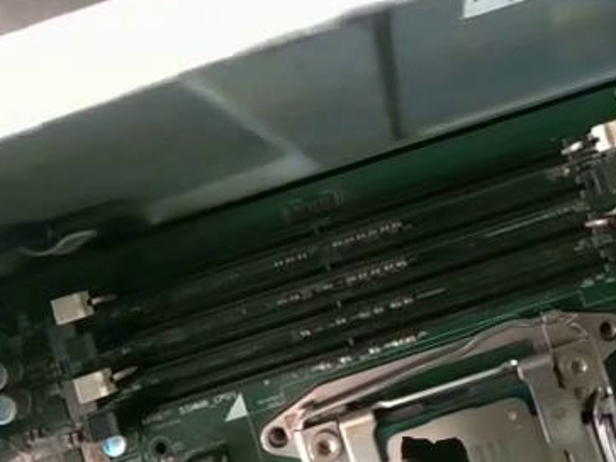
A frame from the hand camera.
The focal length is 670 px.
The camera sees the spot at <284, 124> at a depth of 0.11 metres.
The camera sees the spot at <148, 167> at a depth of 0.15 metres.
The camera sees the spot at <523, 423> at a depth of 0.17 metres.
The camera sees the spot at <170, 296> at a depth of 0.19 metres.
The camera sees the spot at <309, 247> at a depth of 0.18 metres.
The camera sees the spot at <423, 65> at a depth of 0.10 metres.
